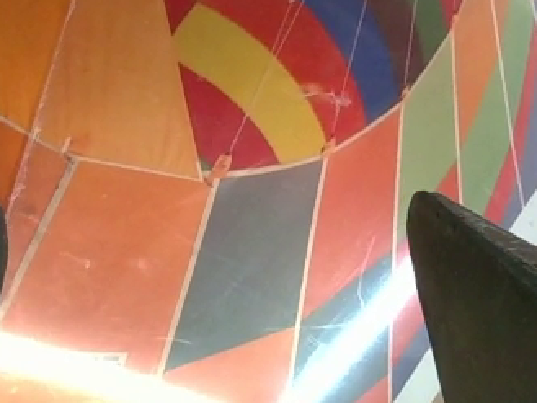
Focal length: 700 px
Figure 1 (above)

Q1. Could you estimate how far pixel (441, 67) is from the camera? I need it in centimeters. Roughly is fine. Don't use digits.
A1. Nineteen centimetres.

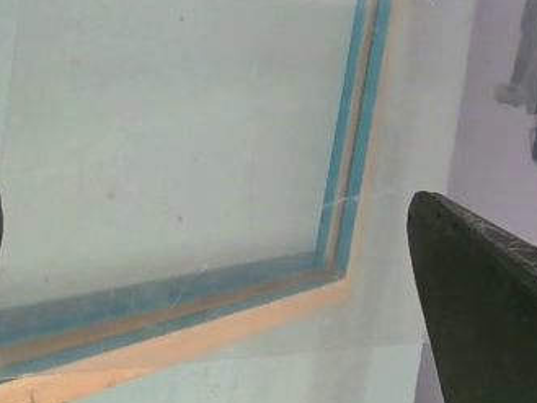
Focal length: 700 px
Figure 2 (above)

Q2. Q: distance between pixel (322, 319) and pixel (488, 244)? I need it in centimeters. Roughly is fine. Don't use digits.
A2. Thirty-eight centimetres.

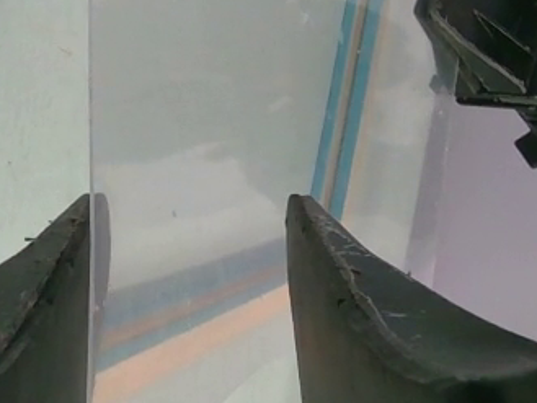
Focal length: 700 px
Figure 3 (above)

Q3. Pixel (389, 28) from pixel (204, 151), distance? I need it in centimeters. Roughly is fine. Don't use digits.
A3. Twenty-six centimetres.

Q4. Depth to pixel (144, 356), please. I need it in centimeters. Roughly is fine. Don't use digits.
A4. Twenty-eight centimetres.

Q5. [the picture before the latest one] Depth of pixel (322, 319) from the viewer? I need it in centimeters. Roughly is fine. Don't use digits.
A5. Forty-eight centimetres.

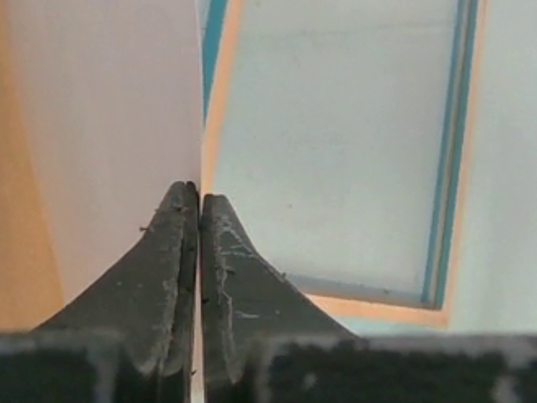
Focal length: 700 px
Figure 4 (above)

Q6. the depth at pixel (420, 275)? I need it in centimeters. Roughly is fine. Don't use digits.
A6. Seventy-one centimetres.

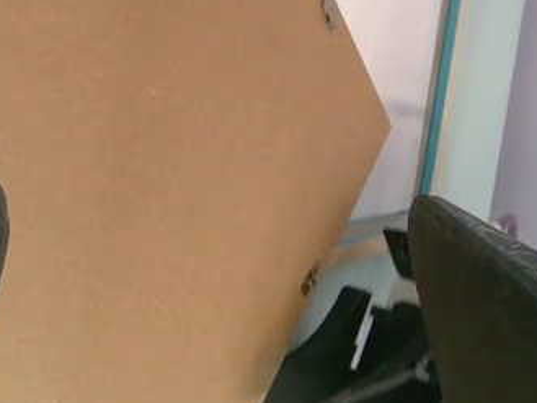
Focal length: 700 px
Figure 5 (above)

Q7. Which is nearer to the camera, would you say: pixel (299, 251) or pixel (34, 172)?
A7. Pixel (34, 172).

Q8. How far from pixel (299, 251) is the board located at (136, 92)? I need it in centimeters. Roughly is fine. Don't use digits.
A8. Nineteen centimetres.

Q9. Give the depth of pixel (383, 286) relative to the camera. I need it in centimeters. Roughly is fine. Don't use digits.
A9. Fifty-nine centimetres.

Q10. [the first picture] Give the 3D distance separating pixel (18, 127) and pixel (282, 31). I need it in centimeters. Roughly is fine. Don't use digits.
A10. Seven centimetres.

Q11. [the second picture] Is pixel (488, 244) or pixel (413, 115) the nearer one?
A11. Pixel (488, 244).

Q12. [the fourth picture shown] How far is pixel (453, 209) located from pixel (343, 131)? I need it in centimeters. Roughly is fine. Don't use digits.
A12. Seventeen centimetres.

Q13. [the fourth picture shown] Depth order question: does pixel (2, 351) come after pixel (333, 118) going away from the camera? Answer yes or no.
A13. No.

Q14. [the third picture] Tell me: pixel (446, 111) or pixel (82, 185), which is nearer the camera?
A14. Pixel (82, 185).

